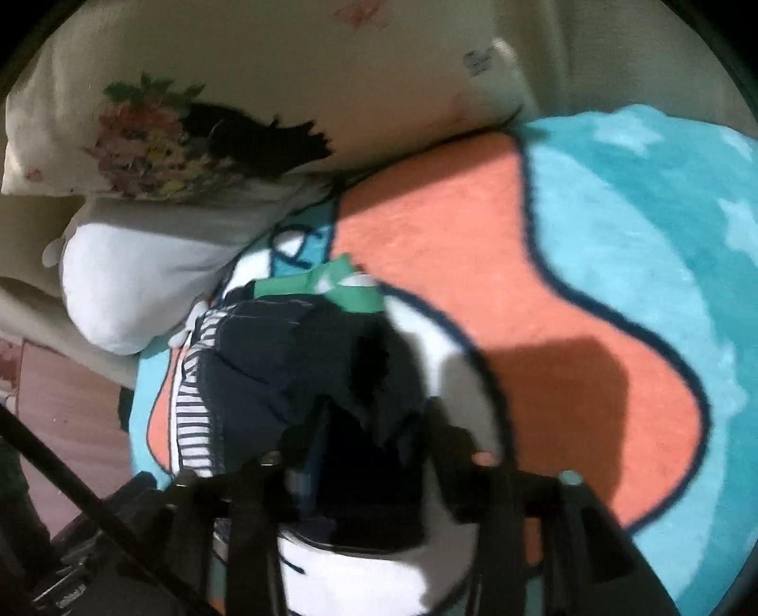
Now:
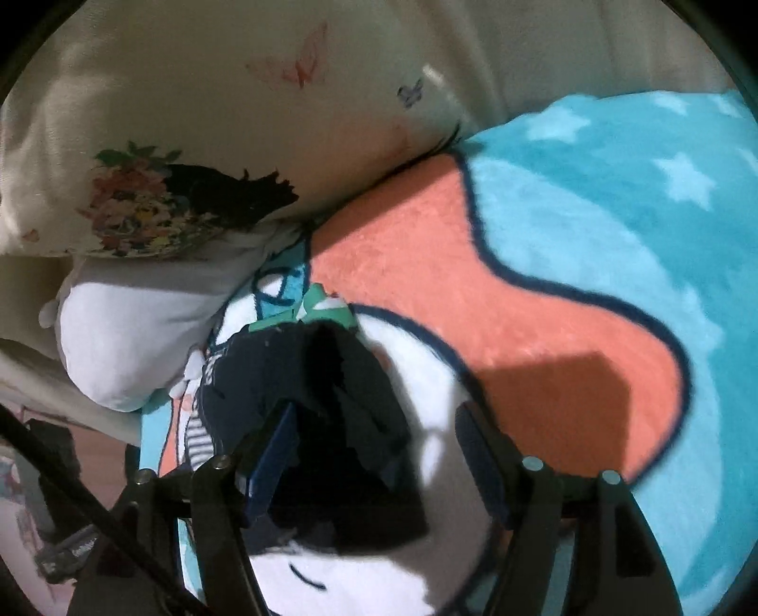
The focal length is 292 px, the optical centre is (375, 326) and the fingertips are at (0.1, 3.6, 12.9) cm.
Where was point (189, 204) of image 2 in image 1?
[207, 147]
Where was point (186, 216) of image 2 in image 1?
[203, 160]
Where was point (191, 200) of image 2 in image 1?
[210, 143]
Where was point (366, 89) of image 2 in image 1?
[429, 47]
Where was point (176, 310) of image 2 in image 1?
[185, 259]
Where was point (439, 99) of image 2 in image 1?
[506, 74]
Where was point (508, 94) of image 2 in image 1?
[577, 86]
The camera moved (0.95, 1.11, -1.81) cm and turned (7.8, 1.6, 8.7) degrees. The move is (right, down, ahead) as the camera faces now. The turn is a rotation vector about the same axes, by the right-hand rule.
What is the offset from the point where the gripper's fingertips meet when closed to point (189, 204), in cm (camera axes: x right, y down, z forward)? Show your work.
Match in image 1: (207, 147)
Lens distortion: too large to triangulate
Estimated depth ≈ 14.3 cm
Right of the camera ≈ -11.6 cm
Down from the camera ≈ -7.6 cm
Offset = (right, down, depth) - fingertips = (-11.6, -7.6, 14.3) - (0.1, 3.6, 12.9) = (-11.7, -11.2, 1.4) cm
Between the fingers? no
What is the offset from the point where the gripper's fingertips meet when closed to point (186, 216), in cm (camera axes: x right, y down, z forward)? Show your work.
Match in image 1: (203, 160)
Lens distortion: too large to triangulate
Estimated depth ≈ 15.3 cm
Right of the camera ≈ -12.5 cm
Down from the camera ≈ -7.3 cm
Offset = (right, down, depth) - fingertips = (-12.5, -7.3, 15.3) - (0.1, 3.6, 12.9) = (-12.6, -10.9, 2.4) cm
Between the fingers? no
